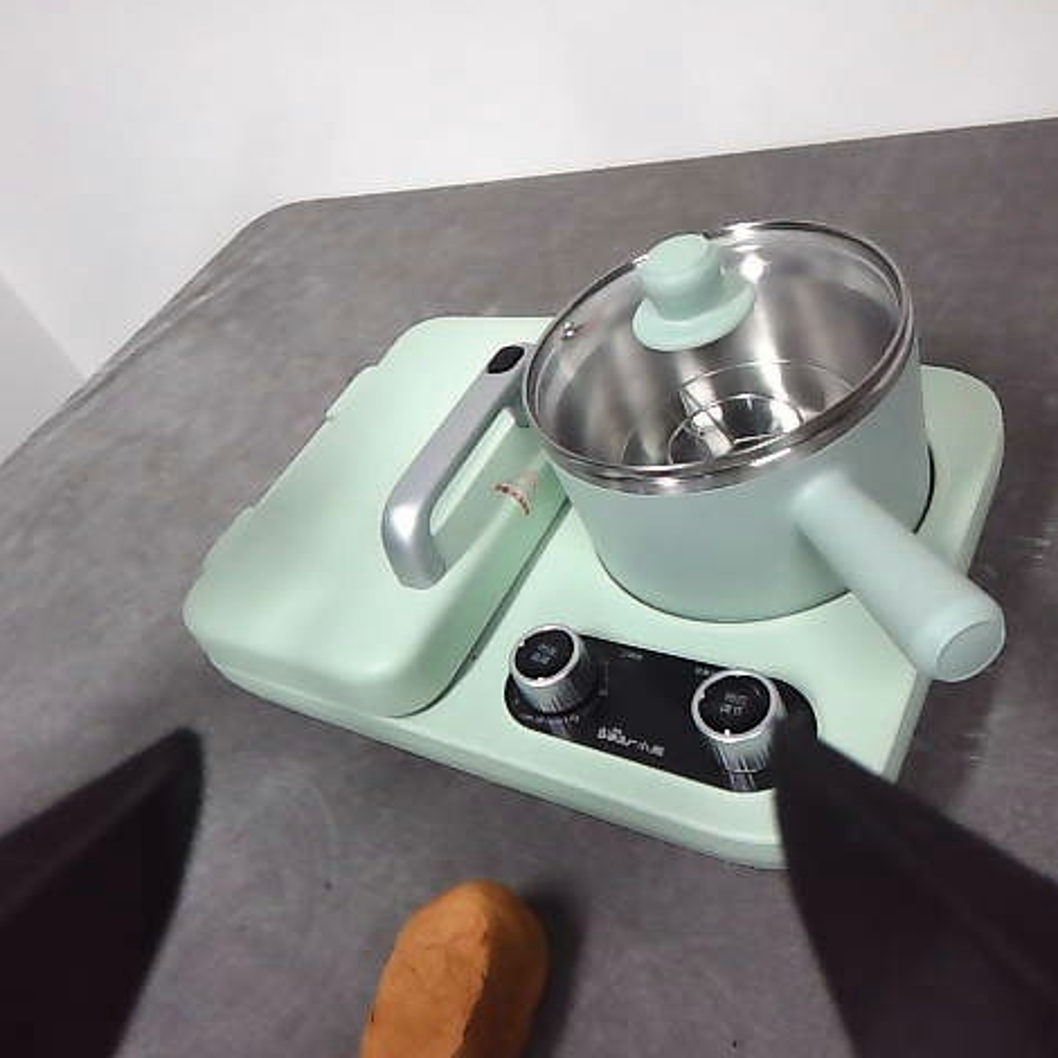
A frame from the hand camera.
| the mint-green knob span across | 4 cm |
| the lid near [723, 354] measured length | 15 cm |
